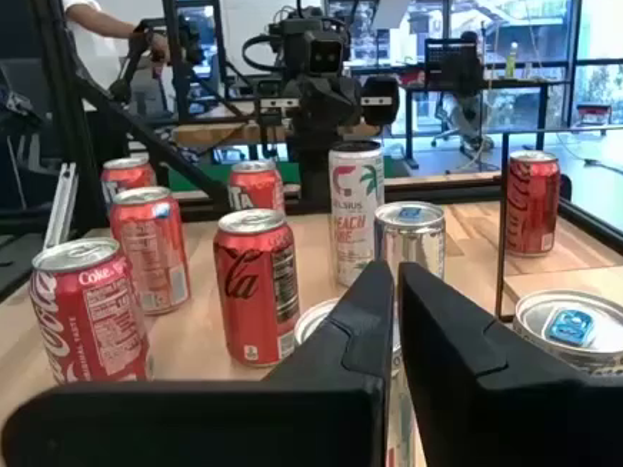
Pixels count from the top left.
Keeping the red Coca-Cola can at pixel column 83, row 294 where it is, which way must the silver can at pixel column 410, row 224 be moved to reach it, right or left?
Answer: Left
Which vertical image direction should the gripper follow to line up with the red Coca-Cola can at pixel column 83, row 294?
Answer: Down
